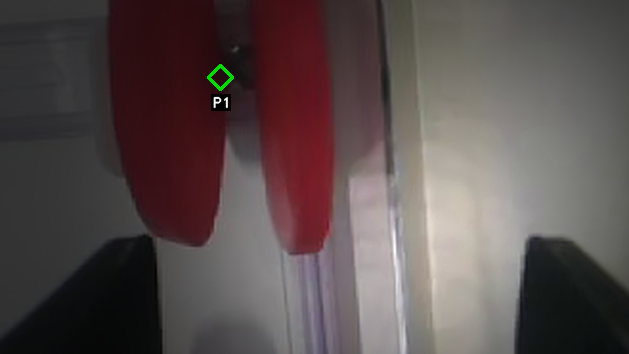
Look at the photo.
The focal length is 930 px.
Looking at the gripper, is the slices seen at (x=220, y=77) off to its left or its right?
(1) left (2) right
(1)
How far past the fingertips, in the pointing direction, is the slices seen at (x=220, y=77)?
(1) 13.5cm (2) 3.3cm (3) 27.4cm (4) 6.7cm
(1)
